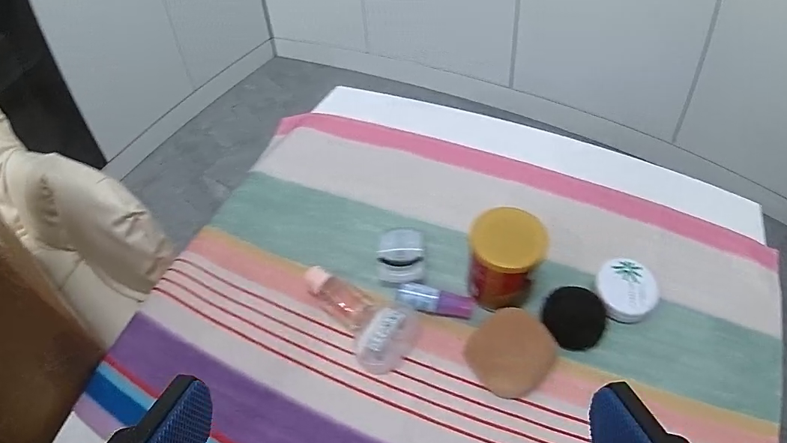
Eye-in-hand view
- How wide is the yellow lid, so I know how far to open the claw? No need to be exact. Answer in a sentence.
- The real-world width of the yellow lid is close to 6 centimeters.
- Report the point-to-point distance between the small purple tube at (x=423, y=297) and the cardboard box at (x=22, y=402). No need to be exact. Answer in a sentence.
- The real-world distance between the small purple tube at (x=423, y=297) and the cardboard box at (x=22, y=402) is approximately 35 centimeters.
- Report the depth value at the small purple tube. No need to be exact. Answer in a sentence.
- The range from the camera to the small purple tube is 35 centimeters.
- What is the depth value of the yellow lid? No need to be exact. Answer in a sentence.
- Relative to the camera, the yellow lid sits at a depth of 32 centimeters.
